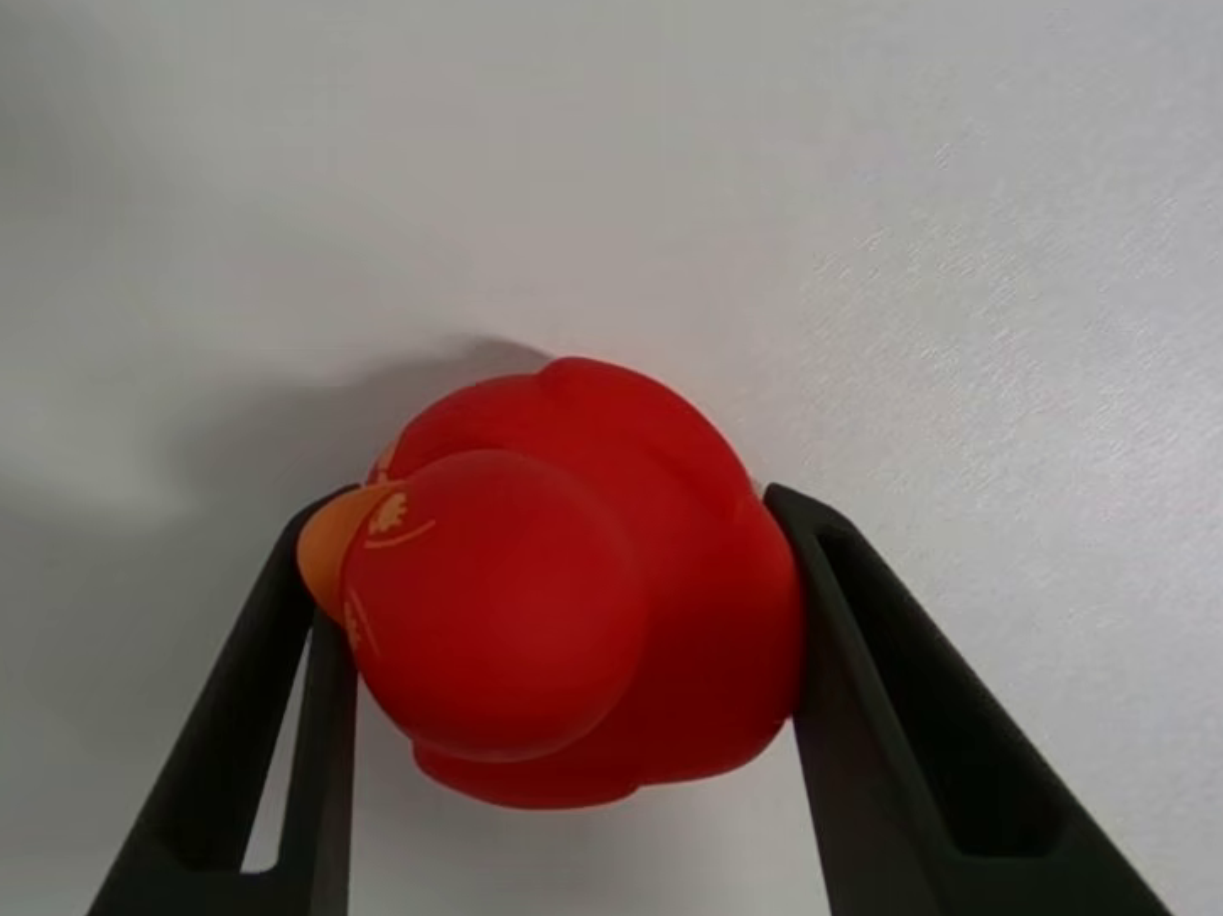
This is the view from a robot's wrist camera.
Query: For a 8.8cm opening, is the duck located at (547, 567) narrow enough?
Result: Yes.
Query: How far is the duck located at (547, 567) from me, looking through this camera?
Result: 102mm.
